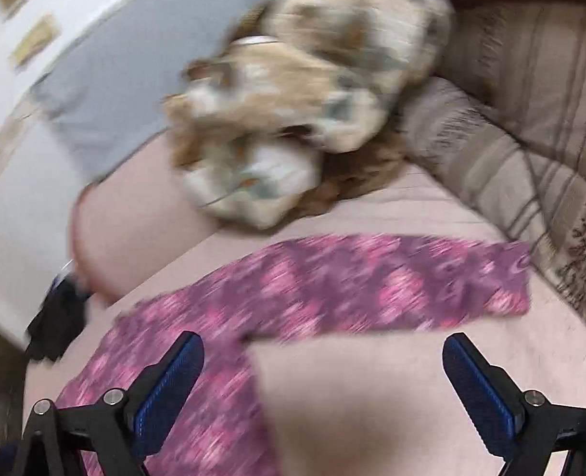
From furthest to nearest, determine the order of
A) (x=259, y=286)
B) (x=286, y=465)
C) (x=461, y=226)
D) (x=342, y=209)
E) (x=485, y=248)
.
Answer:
(x=342, y=209)
(x=259, y=286)
(x=461, y=226)
(x=485, y=248)
(x=286, y=465)

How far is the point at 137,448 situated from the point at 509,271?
33.5 cm

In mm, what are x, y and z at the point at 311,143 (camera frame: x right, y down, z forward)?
(23, -127, 382)

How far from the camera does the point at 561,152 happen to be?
8.57 inches

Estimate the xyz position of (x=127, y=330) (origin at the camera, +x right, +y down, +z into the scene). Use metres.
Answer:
(-0.311, 0.167, 0.465)

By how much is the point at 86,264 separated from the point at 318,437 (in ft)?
2.02

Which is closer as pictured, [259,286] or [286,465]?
[286,465]

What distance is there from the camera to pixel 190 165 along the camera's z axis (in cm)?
50.7

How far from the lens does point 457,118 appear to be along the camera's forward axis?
1.202ft

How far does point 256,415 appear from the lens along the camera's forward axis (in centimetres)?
28.7

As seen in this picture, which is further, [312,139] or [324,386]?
[312,139]

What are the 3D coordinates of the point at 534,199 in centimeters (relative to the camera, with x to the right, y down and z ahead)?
(27.7, -4.7, 25.4)

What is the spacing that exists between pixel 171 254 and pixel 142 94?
0.36 metres

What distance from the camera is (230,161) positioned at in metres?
0.46

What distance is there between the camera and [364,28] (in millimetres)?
298

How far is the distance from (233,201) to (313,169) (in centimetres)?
14.3

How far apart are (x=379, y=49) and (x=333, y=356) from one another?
1.261 ft

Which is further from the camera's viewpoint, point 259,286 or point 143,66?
point 143,66

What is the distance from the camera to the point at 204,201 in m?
0.49

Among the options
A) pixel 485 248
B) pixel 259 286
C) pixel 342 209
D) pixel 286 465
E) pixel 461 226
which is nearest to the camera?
pixel 286 465

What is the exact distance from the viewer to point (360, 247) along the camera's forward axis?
1.225 feet

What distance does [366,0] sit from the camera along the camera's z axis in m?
0.27

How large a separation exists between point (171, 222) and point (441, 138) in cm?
50.7
